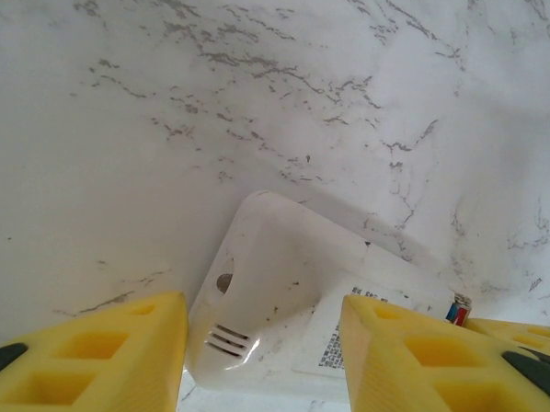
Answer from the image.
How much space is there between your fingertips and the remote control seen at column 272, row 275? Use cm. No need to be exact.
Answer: approx. 1 cm
